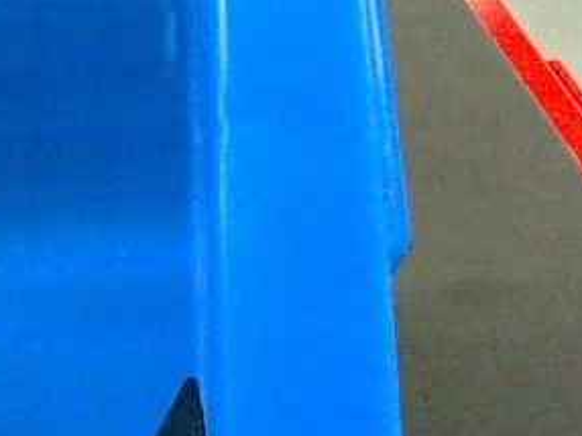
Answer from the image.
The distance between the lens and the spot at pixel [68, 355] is 0.218 m.
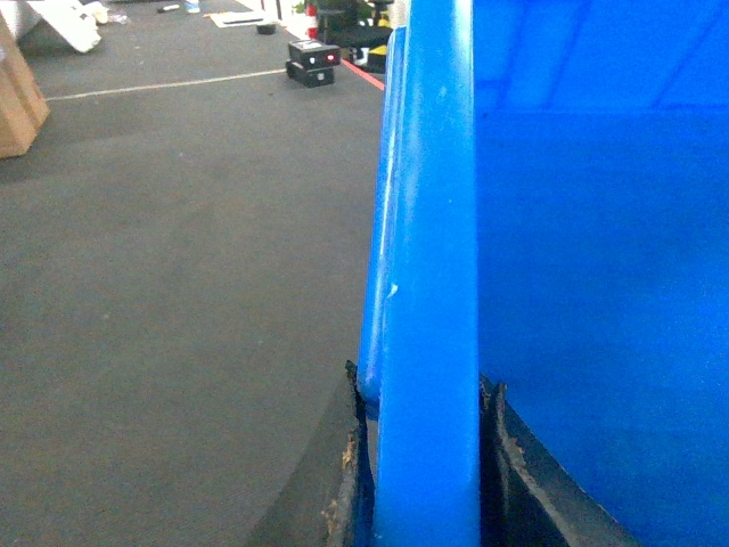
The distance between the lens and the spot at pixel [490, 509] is 0.074 m.
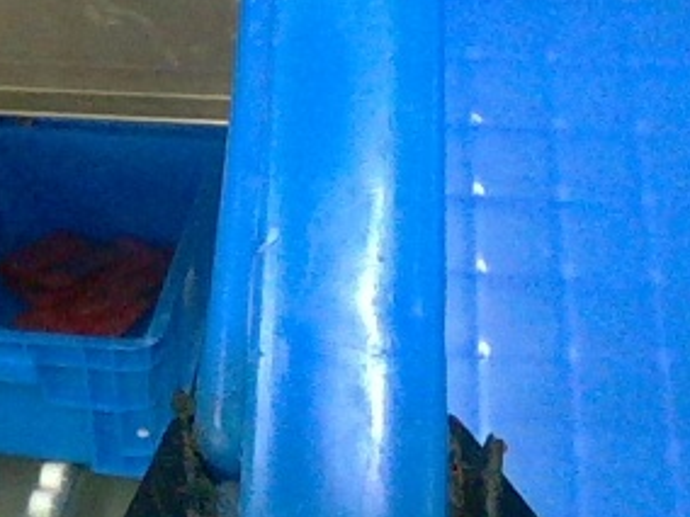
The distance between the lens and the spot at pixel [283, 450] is 0.075 m.
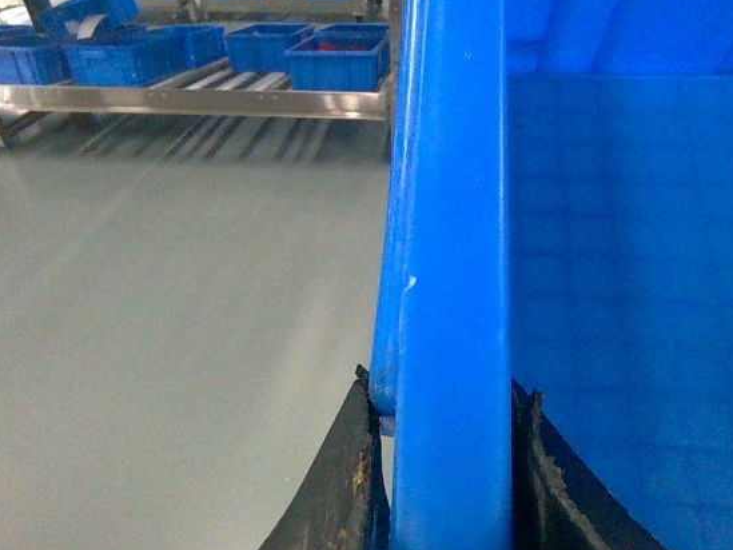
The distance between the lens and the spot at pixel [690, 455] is 0.210 m.
